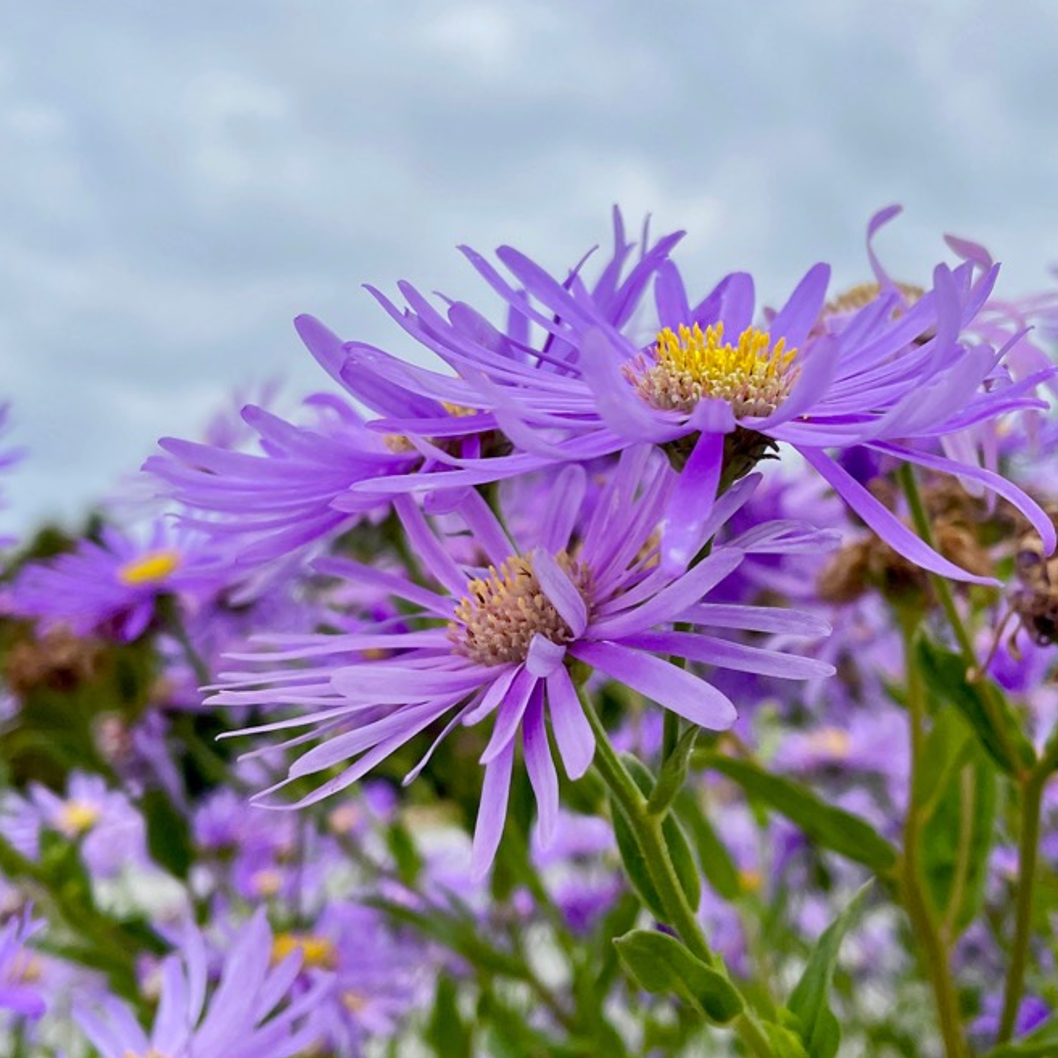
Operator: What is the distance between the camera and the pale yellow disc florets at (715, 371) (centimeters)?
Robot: I'd say 14.6 cm.
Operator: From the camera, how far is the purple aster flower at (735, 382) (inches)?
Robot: 5.7 in or so.
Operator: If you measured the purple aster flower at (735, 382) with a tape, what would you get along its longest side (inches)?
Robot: Around 1.9 in, longest side.
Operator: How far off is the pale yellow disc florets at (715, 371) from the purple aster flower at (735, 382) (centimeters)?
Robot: Around 0.2 cm, point to point.
